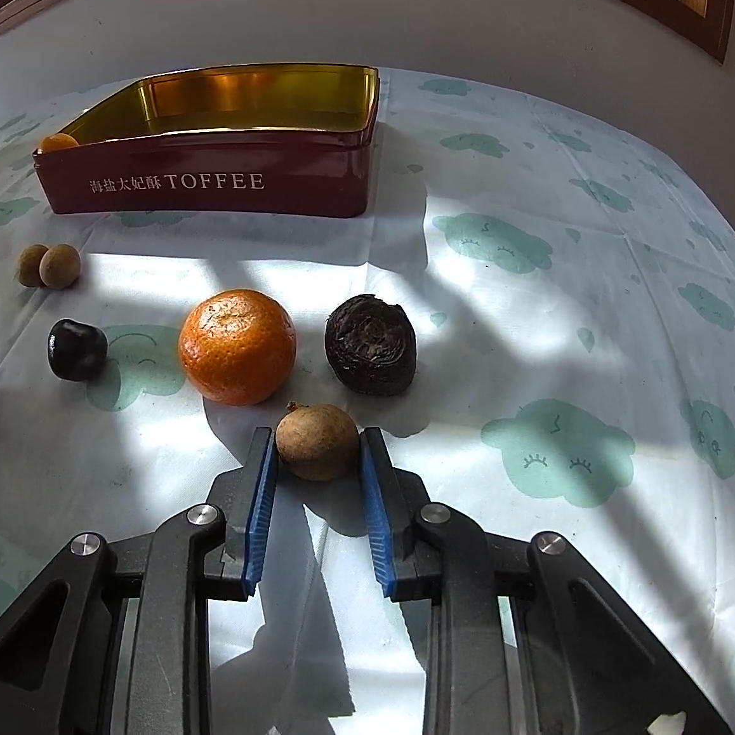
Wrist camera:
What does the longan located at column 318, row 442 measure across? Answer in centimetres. 2.4 centimetres
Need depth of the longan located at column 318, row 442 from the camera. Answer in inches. 4.2 inches
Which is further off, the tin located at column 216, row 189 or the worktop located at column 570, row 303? the tin
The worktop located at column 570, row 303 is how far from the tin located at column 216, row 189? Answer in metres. 0.202 metres
